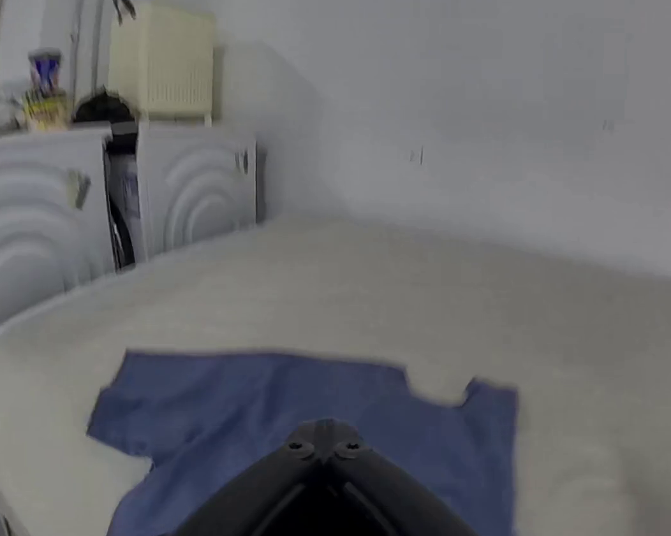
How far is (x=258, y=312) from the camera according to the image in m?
0.577

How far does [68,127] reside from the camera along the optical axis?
659mm

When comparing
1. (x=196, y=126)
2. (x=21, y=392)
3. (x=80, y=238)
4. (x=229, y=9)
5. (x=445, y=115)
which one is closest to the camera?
(x=21, y=392)

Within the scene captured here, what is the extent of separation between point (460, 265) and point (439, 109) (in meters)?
0.592

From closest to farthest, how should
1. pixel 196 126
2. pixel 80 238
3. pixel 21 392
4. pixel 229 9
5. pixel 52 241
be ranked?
pixel 21 392, pixel 52 241, pixel 80 238, pixel 196 126, pixel 229 9

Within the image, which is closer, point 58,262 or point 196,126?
point 58,262

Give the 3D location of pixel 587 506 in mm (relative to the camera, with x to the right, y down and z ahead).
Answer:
(240, 225, 241)

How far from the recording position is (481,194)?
1139 millimetres

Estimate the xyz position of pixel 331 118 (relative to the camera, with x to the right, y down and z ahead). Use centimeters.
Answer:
(-1.2, -56.3, 129.0)

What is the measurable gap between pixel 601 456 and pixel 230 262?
74.9cm

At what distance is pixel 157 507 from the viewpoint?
0.775 ft

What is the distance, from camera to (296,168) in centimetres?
141.3

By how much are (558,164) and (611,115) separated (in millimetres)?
254

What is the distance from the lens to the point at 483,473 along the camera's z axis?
0.952ft

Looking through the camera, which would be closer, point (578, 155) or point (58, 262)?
point (58, 262)

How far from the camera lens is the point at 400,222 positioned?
1.290 m

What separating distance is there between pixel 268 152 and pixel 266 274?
88.0cm

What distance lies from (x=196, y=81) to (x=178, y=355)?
3.947ft

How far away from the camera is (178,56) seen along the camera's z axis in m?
1.116

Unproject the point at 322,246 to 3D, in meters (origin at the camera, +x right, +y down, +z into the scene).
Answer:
(-0.033, -0.053, 0.917)

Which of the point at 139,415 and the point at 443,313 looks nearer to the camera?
the point at 139,415

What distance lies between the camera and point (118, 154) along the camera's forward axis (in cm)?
84.7

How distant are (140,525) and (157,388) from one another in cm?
18.1
